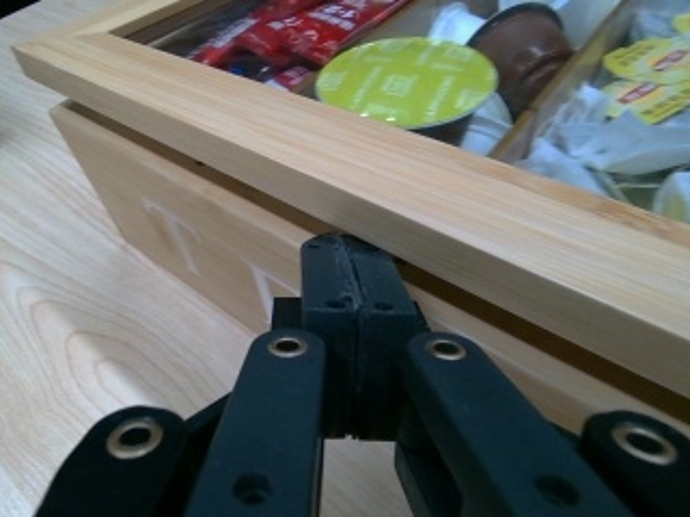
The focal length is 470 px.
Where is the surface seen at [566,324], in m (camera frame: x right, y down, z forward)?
(0.034, 0.010, 0.076)

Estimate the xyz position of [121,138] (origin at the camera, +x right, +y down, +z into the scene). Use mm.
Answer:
(-75, -40, 151)

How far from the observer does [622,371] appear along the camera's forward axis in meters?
0.080

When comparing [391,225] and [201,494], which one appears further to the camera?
[391,225]

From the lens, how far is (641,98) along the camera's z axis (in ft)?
0.565

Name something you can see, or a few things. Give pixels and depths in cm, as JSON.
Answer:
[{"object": "brown capsule", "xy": [525, 42], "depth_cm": 18.7}]

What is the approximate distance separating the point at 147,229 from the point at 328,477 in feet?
0.385

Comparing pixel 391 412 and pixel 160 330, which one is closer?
pixel 391 412

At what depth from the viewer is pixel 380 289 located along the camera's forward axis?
0.082 meters

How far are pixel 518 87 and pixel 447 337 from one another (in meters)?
0.146

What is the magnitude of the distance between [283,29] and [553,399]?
15.9 cm

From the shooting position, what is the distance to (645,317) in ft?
0.221

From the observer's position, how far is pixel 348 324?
7.8 cm

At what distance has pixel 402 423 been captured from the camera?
8.1 cm

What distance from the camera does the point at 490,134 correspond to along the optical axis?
0.138m

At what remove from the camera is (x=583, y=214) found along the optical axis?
0.080m

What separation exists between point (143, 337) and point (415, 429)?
144 millimetres

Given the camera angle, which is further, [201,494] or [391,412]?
[391,412]
